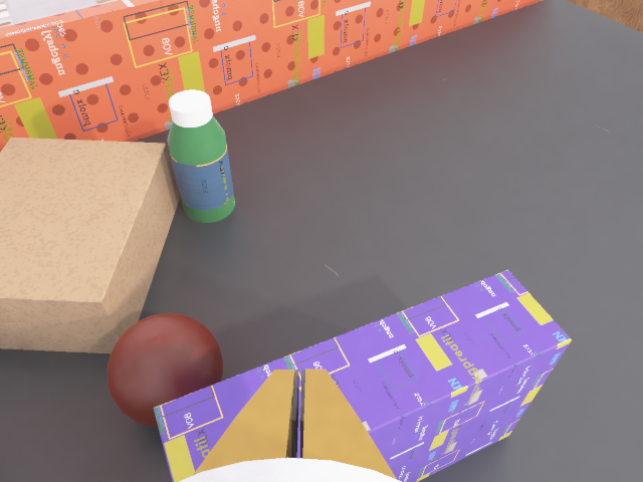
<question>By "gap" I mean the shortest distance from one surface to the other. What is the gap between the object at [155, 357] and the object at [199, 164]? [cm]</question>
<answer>12 centimeters.</answer>
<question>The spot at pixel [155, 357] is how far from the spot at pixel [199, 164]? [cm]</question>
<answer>17 centimeters.</answer>
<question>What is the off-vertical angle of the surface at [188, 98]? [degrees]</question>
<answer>90 degrees.</answer>
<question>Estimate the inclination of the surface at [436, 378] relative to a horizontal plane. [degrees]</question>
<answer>0 degrees.</answer>
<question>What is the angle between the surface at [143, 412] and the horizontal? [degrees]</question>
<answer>76 degrees.</answer>
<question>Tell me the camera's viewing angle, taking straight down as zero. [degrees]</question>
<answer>43 degrees.</answer>
